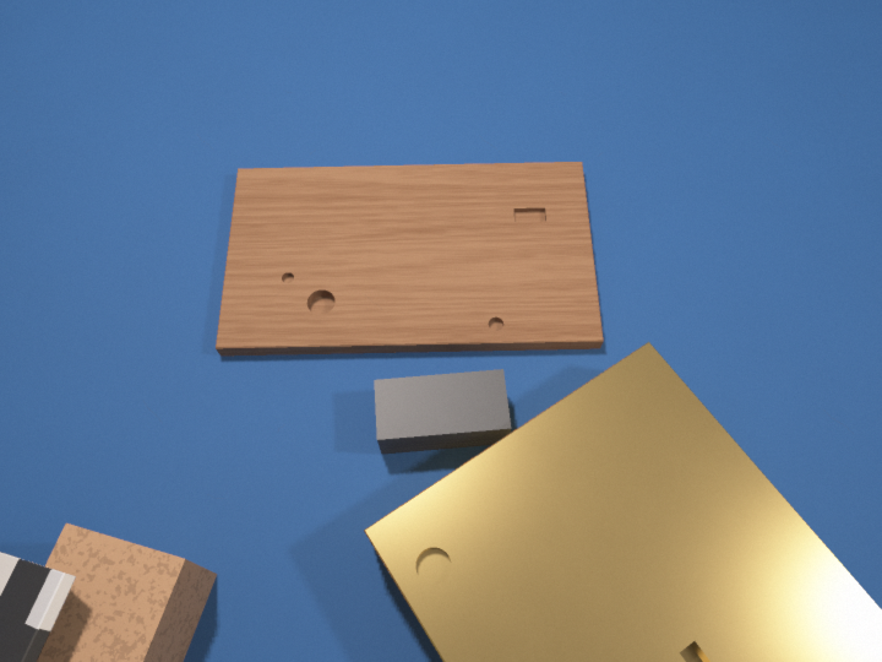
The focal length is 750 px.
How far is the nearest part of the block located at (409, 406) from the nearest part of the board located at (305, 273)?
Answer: 1.8cm
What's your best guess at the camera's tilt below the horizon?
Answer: 65°
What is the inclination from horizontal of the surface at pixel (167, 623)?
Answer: 90°
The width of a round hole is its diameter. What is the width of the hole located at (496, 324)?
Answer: 0.7cm
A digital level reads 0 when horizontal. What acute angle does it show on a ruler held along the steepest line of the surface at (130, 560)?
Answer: 0°
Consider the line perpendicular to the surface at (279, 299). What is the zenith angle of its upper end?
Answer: 0°
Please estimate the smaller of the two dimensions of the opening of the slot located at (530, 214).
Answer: 0.8cm
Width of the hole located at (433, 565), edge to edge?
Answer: 1.3cm
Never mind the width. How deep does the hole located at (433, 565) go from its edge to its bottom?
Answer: 0.4cm
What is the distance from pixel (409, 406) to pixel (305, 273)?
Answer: 8.9cm
